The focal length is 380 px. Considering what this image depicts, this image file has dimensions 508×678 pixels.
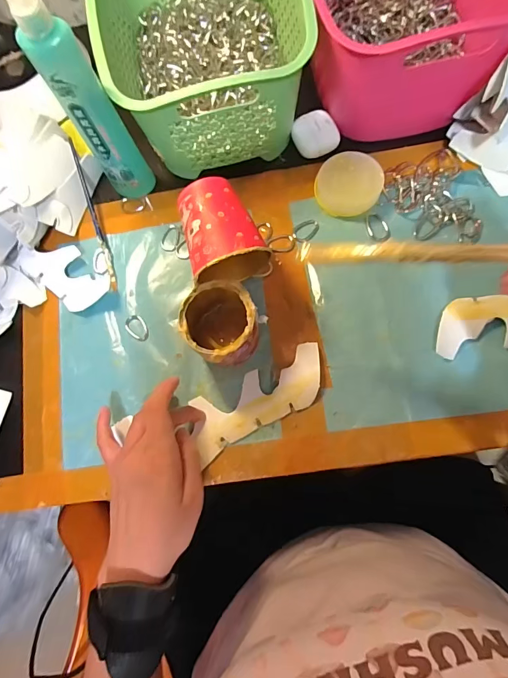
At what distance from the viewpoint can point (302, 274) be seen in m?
0.398

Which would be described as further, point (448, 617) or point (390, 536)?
point (390, 536)

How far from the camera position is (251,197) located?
0.430 m

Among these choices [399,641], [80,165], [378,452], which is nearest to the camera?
[399,641]

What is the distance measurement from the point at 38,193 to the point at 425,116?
1.312 feet

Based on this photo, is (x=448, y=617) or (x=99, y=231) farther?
(x=99, y=231)

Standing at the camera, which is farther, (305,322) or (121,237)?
(121,237)

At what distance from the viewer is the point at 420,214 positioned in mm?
401

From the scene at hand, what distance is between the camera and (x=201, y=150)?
38.5 cm

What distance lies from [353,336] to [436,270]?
10.5 centimetres

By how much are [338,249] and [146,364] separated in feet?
0.757

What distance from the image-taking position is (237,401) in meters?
0.377

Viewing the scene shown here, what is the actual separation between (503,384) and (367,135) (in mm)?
290

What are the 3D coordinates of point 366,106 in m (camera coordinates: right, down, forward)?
(0.114, -0.235, 0.387)

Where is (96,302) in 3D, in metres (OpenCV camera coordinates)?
(-0.170, -0.039, 0.409)

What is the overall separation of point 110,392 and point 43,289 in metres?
0.143

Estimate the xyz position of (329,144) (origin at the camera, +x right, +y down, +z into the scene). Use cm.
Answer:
(8.2, -21.1, 41.5)

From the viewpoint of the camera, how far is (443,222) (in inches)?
15.67

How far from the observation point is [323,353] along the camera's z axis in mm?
379

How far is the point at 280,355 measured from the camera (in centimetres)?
38.2

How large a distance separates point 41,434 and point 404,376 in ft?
1.202

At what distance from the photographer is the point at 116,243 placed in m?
0.429

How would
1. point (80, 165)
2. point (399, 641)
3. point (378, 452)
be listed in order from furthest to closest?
point (80, 165), point (378, 452), point (399, 641)
